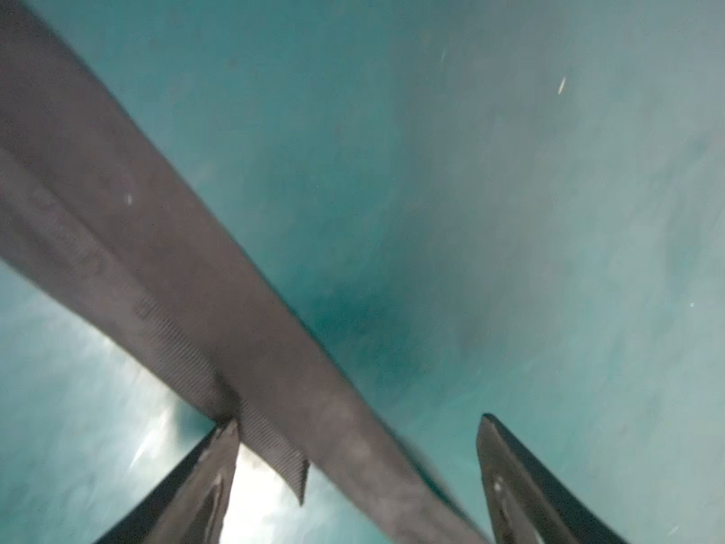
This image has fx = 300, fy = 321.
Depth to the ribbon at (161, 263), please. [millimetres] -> 82mm
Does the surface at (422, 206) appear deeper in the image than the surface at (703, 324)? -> no
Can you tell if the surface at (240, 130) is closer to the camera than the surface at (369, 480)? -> yes
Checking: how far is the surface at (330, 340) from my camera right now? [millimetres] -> 99mm
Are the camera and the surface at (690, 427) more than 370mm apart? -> no
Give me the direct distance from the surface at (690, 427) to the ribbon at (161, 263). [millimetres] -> 235mm
